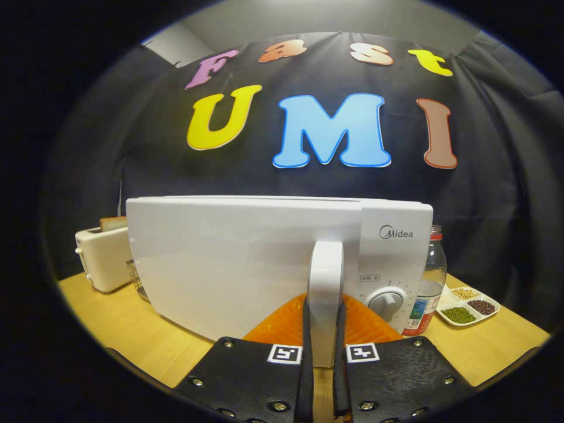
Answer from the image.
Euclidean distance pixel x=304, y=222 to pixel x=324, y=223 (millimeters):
15
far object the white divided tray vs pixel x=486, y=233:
pixel x=486, y=233
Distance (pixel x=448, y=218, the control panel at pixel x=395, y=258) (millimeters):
523
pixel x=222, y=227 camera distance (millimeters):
159
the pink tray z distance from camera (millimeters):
Not in the image
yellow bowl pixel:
Can't see any yellow bowl
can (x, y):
No can visible
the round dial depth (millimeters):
136
